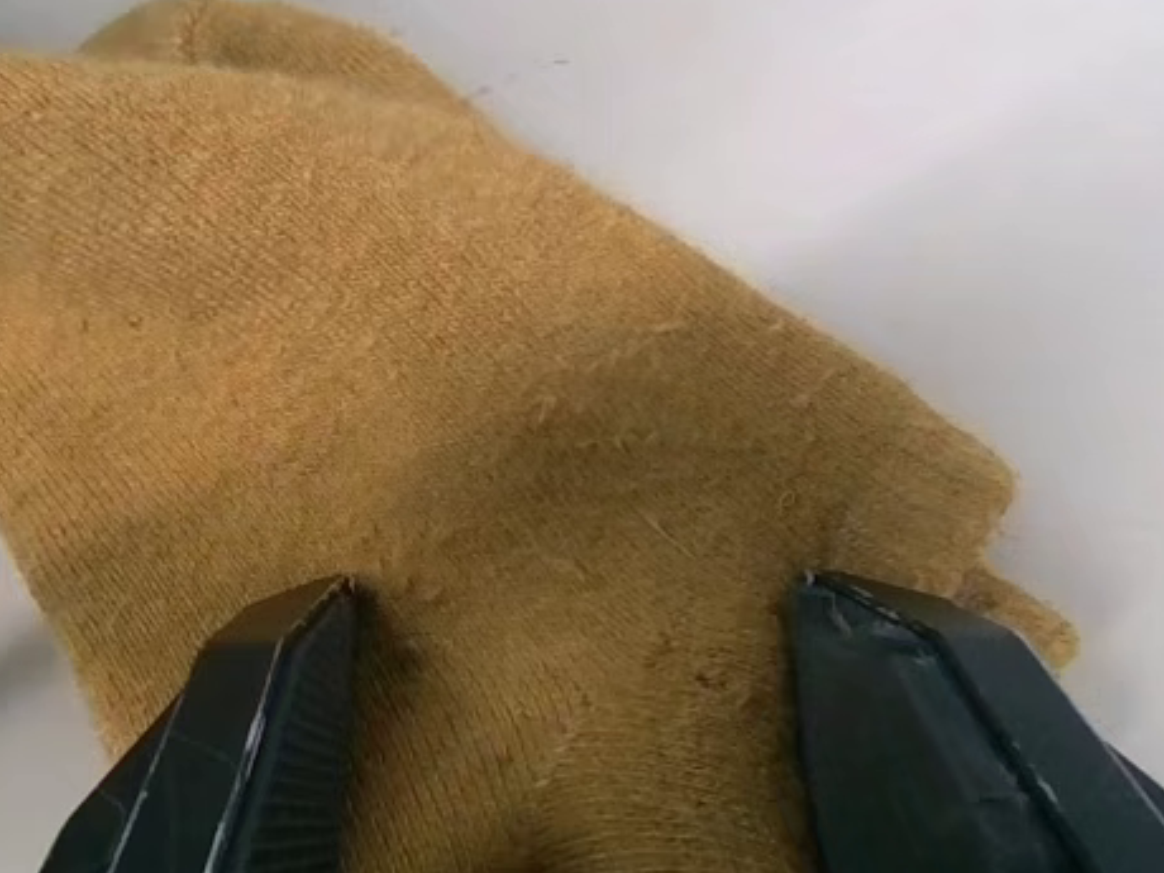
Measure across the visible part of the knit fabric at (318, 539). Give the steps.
Physical span ≈ 7.7 cm
Edges: (90, 692), (722, 271)
Apparent span = √((722 - 90)² + (692 - 271)²) = 759 px
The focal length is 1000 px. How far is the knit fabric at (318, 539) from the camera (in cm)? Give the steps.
Distance = focal length · physical span / apparent span = 1000 · 7.7 / 759 = 10.1 cm
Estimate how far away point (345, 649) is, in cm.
8.9
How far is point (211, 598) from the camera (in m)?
0.099
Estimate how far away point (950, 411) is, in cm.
10.4
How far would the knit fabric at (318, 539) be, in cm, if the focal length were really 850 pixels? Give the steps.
Distance = focal length · physical span / apparent span = 850 · 7.7 / 759 = 8.6 cm
